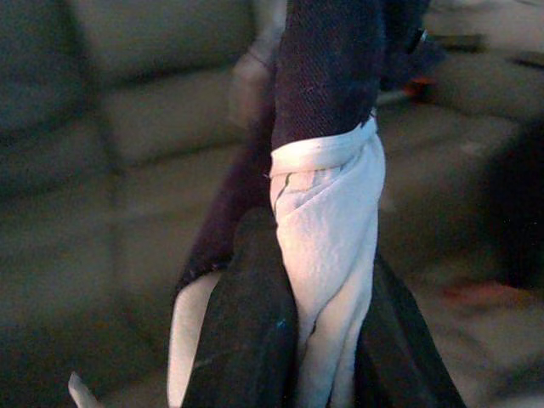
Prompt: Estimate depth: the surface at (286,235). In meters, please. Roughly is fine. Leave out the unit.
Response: 0.06

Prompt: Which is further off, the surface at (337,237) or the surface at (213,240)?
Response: surface at (213,240)

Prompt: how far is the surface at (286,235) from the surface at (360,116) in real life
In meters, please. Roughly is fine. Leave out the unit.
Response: 0.03

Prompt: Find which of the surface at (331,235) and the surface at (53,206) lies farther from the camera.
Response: surface at (53,206)

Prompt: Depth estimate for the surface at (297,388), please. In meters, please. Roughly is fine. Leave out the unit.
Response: 0.06

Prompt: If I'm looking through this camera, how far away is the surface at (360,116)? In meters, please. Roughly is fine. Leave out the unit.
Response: 0.07

